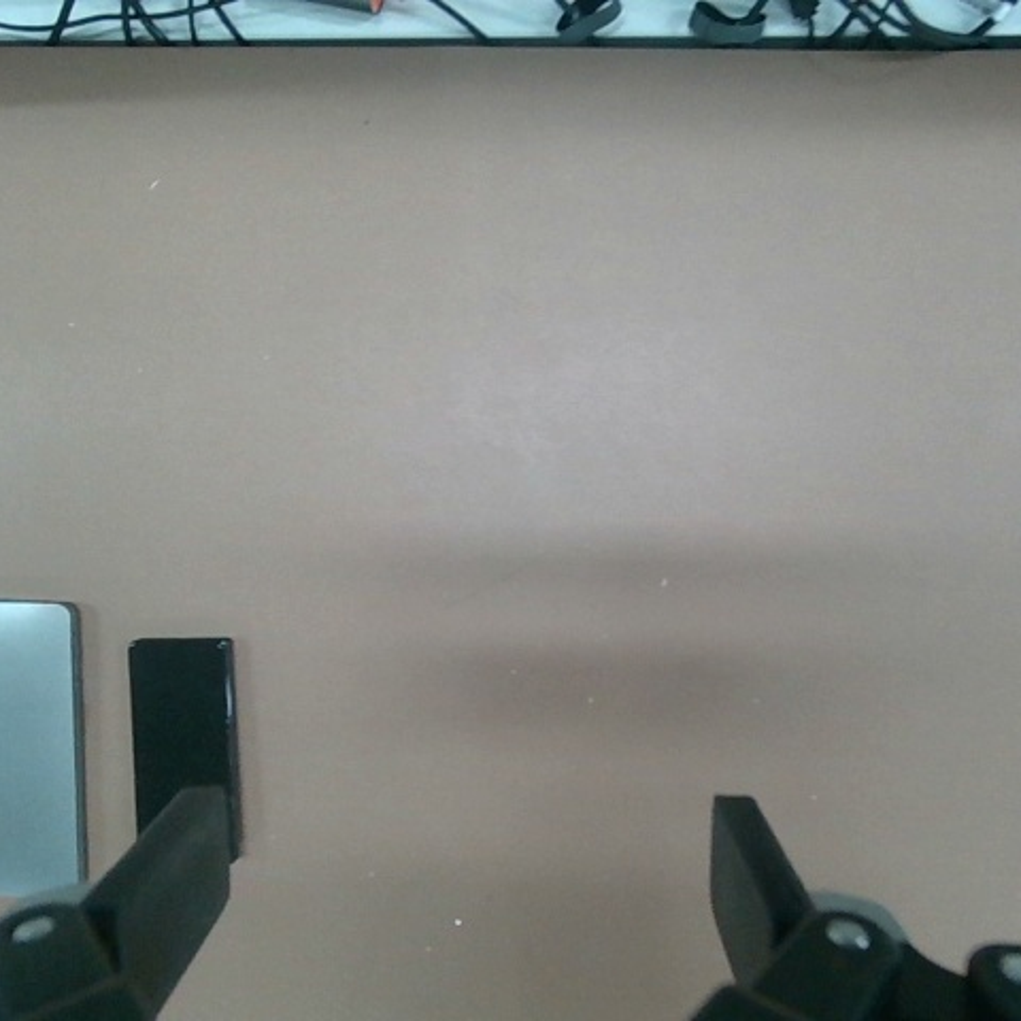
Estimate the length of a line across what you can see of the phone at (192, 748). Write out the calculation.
Physical size: about 7.4 cm
Edges: (135, 751), (237, 746)
Apparent size = sqrt((237 - 135)^2 + (751 - 746)^2) = 102 px
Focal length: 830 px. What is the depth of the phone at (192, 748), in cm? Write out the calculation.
Depth = focal length * physical size / apparent size = 830 * 7.4 / 102 = 60.2 cm
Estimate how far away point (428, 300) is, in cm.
54.4
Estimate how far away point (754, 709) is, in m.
0.55
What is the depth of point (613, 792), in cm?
55.7
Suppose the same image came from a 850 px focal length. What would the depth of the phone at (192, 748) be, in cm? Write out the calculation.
Depth = focal length * physical size / apparent size = 850 * 7.4 / 102 = 61.7 cm
